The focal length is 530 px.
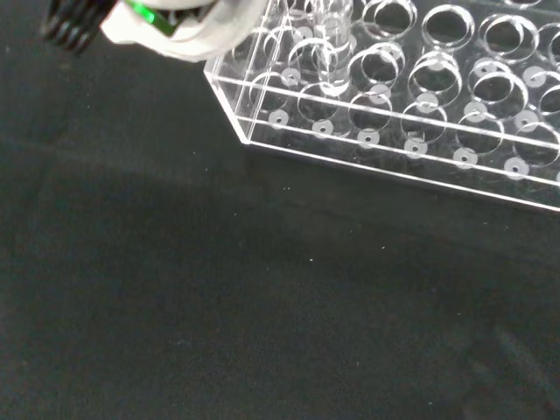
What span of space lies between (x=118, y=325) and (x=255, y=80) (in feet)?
0.464

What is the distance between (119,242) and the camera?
0.280 meters

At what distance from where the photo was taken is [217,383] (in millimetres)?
256

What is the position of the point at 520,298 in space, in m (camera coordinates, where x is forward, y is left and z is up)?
(0.250, -0.110, -0.041)

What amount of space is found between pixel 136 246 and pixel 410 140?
15.1cm

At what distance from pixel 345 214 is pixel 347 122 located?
0.049 m

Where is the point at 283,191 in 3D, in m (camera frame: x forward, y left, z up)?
(0.277, -0.001, 0.010)

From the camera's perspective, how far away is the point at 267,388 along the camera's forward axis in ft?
0.829

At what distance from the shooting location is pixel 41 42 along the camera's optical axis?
318 millimetres

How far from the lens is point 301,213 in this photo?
273 millimetres

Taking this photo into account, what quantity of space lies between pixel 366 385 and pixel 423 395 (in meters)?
0.026

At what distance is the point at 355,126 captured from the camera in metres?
0.278

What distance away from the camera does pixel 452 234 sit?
261 mm

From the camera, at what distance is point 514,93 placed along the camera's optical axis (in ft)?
0.894

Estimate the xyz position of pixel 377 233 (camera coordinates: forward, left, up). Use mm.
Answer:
(266, -47, -11)

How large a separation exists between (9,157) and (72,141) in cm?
3.7

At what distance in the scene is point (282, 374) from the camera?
0.253m

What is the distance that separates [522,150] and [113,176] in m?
0.211

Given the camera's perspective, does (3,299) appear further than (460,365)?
Yes

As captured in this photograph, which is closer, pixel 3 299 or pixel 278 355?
pixel 278 355

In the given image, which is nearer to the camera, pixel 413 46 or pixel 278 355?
pixel 278 355
